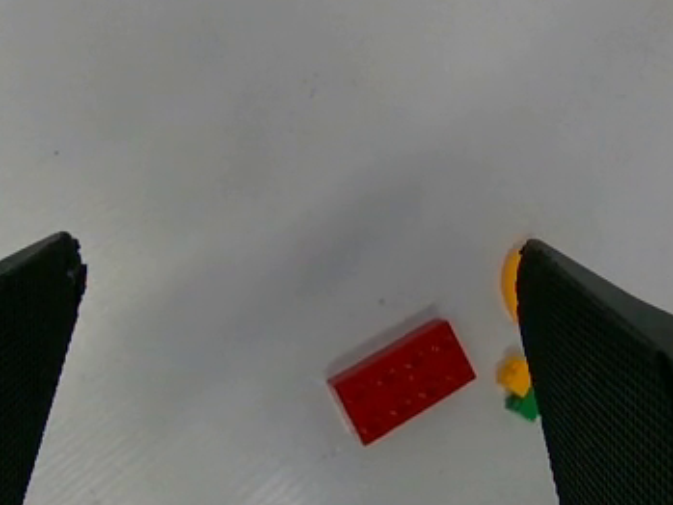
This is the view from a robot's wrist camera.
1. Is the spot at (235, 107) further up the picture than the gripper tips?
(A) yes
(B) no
(A)
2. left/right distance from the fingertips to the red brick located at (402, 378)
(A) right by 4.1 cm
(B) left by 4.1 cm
(A)
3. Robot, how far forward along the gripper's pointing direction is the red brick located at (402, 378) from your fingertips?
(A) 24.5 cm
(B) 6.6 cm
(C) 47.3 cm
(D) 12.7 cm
(B)
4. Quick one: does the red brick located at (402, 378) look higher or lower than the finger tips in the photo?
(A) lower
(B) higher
(A)
